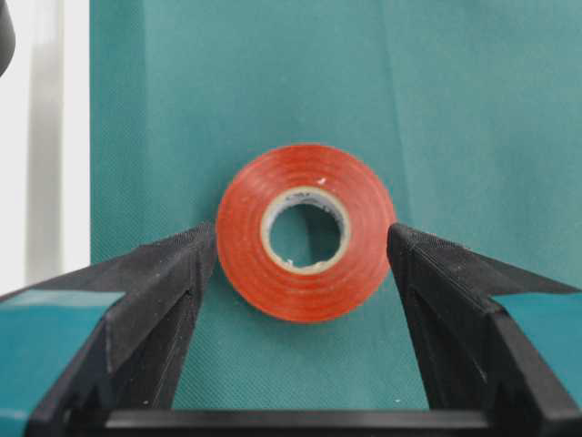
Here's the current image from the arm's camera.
Q1. From the camera, how far is the spot at pixel (36, 363)?
A1. 3.6 in

Q2. How far off is the spot at pixel (115, 96) from whoever took this picture?
A2. 10.6 in

Q3. Of the spot at pixel (382, 252) and the spot at pixel (323, 107), is the latter farther from the camera?
A3. Yep

Q4. How far does the spot at pixel (240, 287) lie from the point of view of this shot?
A4. 9.0 in

